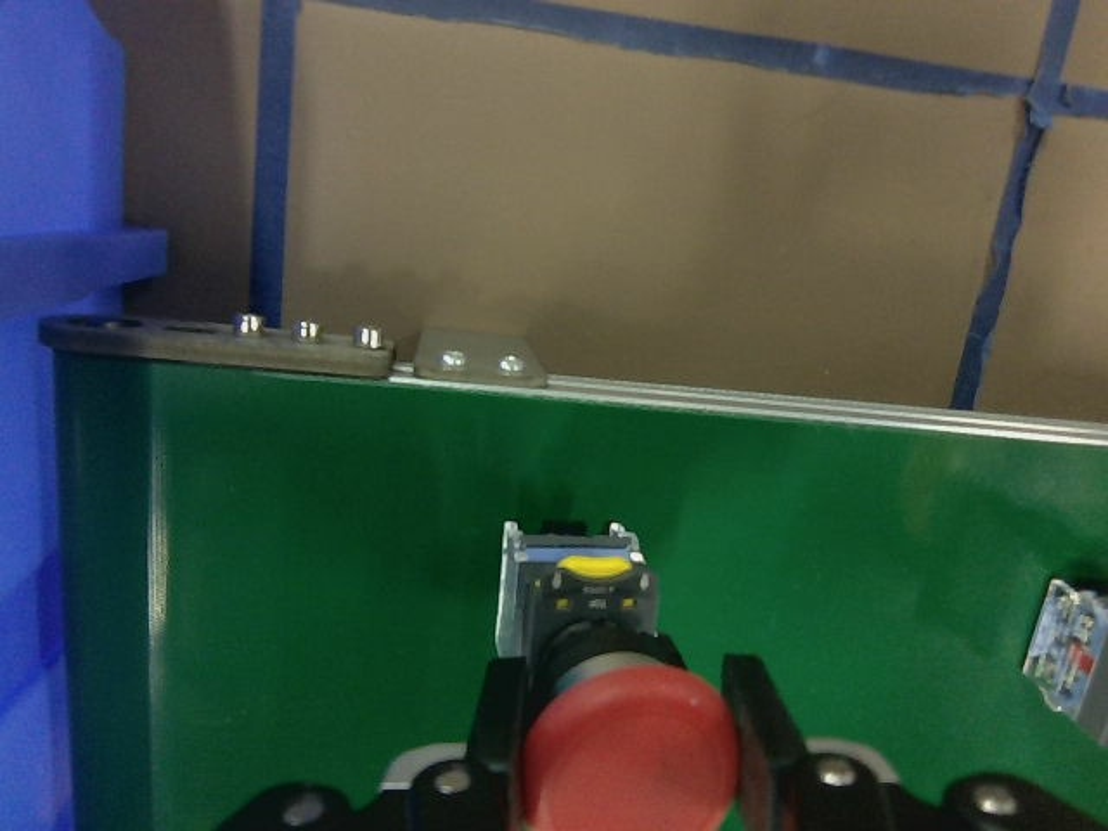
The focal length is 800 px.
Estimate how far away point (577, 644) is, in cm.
15.1
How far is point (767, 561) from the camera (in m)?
0.219
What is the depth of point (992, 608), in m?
0.231
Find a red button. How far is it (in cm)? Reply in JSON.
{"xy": [632, 752], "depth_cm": 12.8}
